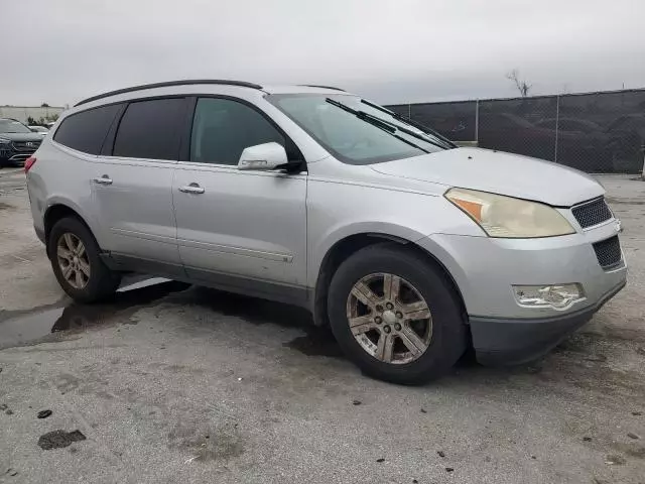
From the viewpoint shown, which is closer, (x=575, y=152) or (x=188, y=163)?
(x=188, y=163)

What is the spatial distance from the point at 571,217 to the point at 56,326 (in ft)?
12.9

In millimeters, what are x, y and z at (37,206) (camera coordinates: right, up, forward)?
(-2659, 334, 5492)

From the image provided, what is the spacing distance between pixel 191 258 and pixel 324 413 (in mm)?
1715

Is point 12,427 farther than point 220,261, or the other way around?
point 220,261

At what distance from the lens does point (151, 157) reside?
14.9 feet

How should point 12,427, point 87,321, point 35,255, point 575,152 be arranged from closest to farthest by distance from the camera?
point 12,427 < point 87,321 < point 35,255 < point 575,152

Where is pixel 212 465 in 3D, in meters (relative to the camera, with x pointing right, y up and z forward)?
(-0.51, -1.04, 2.74)

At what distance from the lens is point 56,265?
5461mm

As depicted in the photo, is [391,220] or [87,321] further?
[87,321]

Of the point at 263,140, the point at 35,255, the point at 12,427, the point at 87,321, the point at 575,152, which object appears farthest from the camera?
the point at 575,152

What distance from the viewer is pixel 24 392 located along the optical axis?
351 centimetres

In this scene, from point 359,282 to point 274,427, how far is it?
0.95 metres

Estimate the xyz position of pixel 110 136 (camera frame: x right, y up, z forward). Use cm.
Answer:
(-178, 88, 494)

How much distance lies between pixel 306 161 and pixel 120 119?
82.1 inches

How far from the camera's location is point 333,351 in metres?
4.07

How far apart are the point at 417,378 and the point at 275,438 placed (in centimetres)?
91

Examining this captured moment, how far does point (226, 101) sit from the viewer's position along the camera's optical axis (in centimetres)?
423

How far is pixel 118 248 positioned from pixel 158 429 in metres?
2.17

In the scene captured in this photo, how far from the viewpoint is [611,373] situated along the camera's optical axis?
355cm

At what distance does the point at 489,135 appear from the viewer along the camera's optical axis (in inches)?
566

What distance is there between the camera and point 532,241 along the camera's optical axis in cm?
302

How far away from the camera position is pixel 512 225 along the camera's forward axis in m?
3.06
